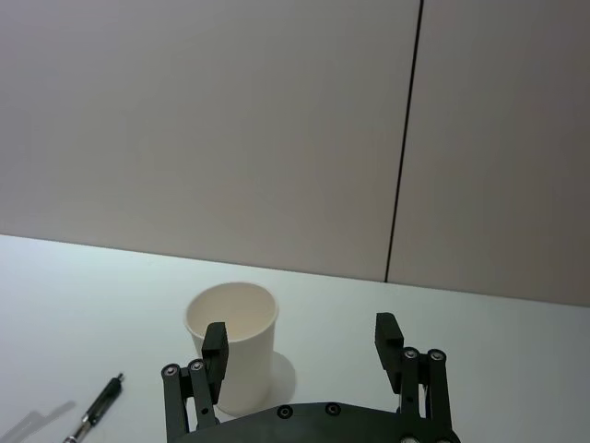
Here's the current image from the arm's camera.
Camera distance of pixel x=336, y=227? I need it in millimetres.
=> 605 millimetres.
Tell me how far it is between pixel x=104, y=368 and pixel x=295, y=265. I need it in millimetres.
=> 330 millimetres.
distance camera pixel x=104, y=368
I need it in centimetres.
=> 46.5 centimetres.
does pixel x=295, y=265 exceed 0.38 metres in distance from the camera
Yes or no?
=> Yes.
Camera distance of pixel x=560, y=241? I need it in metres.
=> 0.543 metres.
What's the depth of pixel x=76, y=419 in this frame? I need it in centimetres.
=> 40.8 centimetres.
